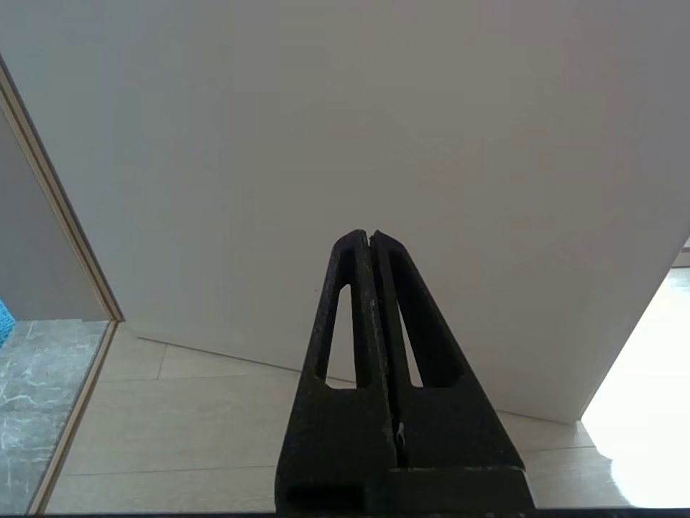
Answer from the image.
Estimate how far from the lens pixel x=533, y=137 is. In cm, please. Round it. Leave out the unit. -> 55
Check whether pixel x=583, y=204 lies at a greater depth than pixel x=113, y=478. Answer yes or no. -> no
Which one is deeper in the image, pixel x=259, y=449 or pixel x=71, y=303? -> pixel x=71, y=303
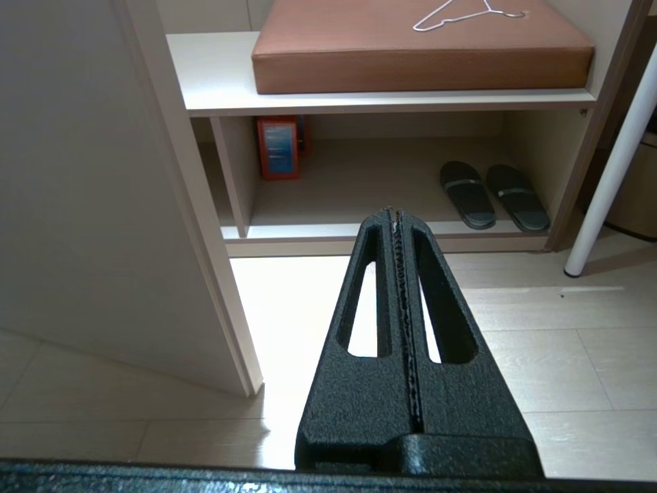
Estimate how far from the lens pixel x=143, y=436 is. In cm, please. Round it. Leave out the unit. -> 84
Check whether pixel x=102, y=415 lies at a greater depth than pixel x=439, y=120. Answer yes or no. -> no
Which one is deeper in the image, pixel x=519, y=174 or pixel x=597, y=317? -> pixel x=519, y=174
